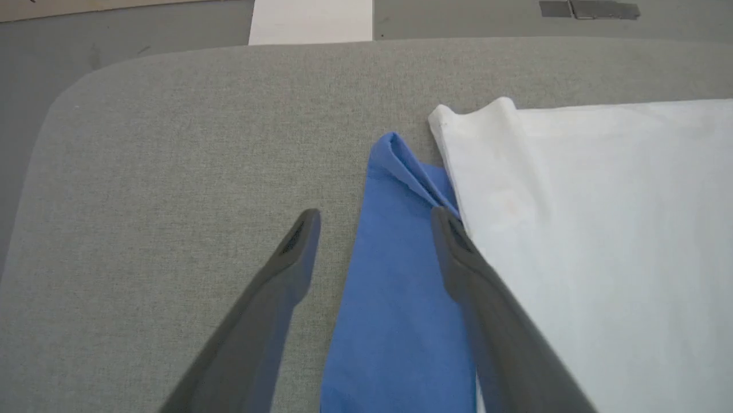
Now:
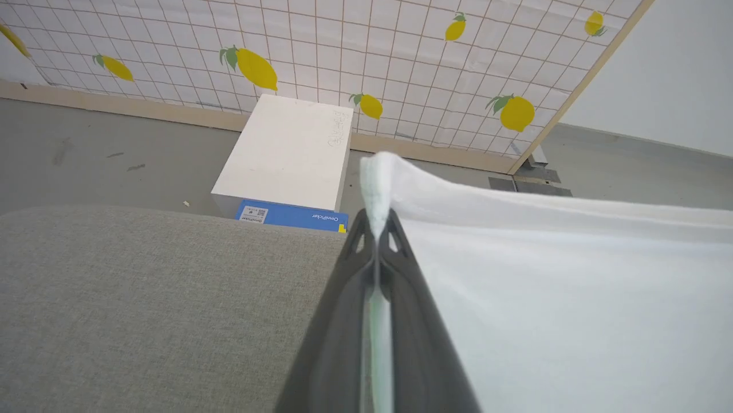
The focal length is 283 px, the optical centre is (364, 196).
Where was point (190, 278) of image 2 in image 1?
[263, 83]
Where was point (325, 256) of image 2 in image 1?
[382, 48]
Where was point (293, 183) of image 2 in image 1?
[325, 32]
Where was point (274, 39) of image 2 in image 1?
out of view
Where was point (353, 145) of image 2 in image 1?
out of view
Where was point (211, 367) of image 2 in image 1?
[303, 142]
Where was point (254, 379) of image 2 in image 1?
[342, 145]
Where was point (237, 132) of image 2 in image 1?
[250, 1]
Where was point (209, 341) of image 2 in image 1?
[295, 125]
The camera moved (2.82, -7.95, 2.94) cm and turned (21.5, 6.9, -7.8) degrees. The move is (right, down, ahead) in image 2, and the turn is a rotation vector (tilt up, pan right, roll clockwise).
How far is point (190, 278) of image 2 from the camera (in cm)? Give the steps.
Same point in image 1: (263, 83)
Lens distortion: small
With the camera's turn undone = (263, 83) rotated by (-21.5, -6.9, 7.8) degrees = (242, 178)
Disparity in y = 178 - 278 = -100 px
Pixels from centre = 178 - 196 = -18 px
Depth = (focal length × move down - pixels from centre × move ahead) / disparity = (283 × (-7.95) - (-18) × 2.94) / (-100) = (-2249.85 - (-52.92)) / (-100) = -2196.93 / (-100) = 22.0 cm
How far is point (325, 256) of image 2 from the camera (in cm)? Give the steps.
Same point in image 1: (382, 48)
Lens distortion: small
With the camera's turn undone = (382, 48) rotated by (-21.5, -6.9, 7.8) degrees = (358, 167)
Disparity in y = 167 - 256 = -89 px
Pixels from centre = 167 - 196 = -29 px
Depth = (focal length × move down - pixels from centre × move ahead) / disparity = (283 × (-7.95) - (-29) × 2.94) / (-89) = (-2249.85 - (-85.26)) / (-89) = -2164.59 / (-89) = 24.3 cm
